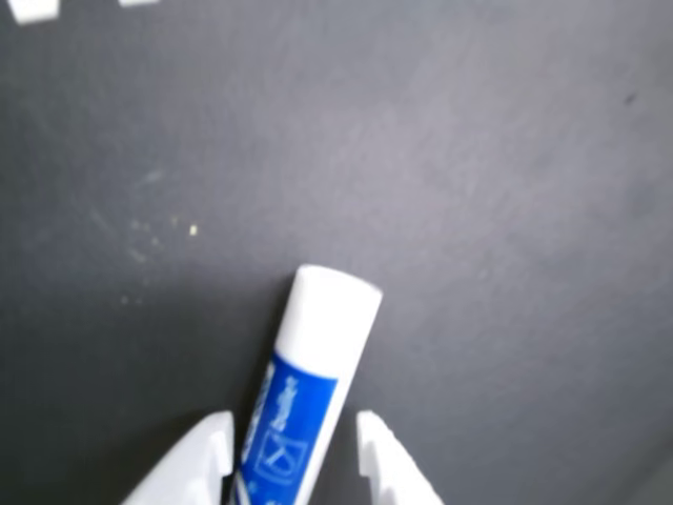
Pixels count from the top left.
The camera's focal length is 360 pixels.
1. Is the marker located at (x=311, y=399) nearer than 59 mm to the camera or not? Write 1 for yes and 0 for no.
0
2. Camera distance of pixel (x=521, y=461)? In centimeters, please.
9.8 cm.
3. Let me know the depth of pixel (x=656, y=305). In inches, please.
3.7 in.
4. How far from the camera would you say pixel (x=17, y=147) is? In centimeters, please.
7.6 cm.
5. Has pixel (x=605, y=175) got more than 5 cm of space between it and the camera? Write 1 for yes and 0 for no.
1
